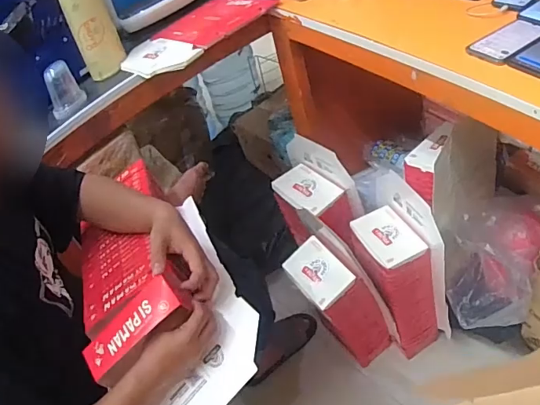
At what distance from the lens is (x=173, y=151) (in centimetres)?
195.5

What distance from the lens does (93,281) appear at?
31.76 inches

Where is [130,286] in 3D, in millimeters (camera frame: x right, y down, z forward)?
(-228, 121, 734)

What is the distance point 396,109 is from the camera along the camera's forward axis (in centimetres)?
153.7

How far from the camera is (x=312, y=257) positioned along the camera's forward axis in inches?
46.69

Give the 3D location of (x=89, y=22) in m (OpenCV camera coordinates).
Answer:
(-0.496, -0.434, 1.113)

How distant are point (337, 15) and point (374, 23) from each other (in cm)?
10.2

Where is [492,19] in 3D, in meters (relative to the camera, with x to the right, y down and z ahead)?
(0.407, -0.372, 0.830)

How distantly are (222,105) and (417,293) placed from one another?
1693mm

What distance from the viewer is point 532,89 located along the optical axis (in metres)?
0.643

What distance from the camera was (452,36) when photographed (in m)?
0.805

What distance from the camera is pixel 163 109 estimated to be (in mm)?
1919

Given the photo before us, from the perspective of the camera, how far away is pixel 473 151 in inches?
40.27

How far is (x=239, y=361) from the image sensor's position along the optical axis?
2.260 ft
